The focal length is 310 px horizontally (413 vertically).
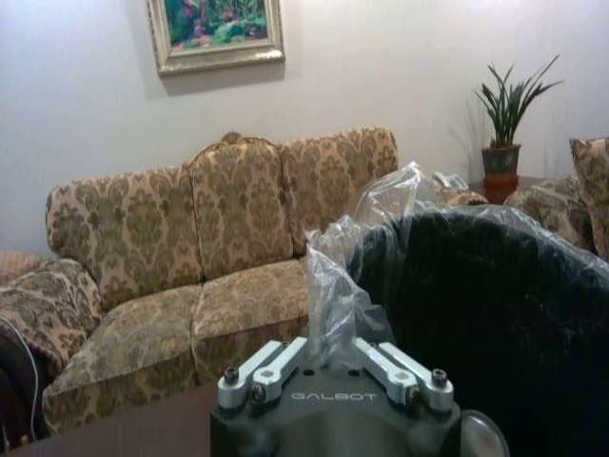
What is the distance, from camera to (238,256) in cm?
179.6

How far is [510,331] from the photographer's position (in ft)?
0.995

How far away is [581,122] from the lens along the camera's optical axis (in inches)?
107.19

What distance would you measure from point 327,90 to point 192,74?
2.933 ft

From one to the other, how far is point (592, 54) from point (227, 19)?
9.957ft

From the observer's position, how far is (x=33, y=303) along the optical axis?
1.266 meters

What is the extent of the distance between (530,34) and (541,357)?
3.009 metres

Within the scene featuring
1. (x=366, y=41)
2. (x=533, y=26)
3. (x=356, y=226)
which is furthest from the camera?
(x=533, y=26)

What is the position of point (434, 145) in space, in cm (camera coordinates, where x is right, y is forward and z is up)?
(99.4, 242.3, 50.1)

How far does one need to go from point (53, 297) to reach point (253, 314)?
2.948 ft

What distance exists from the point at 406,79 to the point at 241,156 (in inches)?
52.17

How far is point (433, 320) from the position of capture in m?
0.325

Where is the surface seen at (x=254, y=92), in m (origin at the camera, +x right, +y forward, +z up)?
(-0.352, 2.058, 0.684)

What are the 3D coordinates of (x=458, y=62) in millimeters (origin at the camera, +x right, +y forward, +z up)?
(1162, 2380, 972)

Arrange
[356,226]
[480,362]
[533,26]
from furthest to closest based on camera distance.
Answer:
[533,26], [480,362], [356,226]

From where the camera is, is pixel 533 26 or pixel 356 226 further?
pixel 533 26

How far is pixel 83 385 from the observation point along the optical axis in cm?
114.2

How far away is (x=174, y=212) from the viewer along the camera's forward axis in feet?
5.729

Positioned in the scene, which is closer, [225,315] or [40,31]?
[225,315]

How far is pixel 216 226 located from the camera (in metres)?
1.785

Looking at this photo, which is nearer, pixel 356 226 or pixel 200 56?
pixel 356 226

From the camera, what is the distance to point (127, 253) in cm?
167.6

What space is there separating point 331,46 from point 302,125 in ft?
1.486
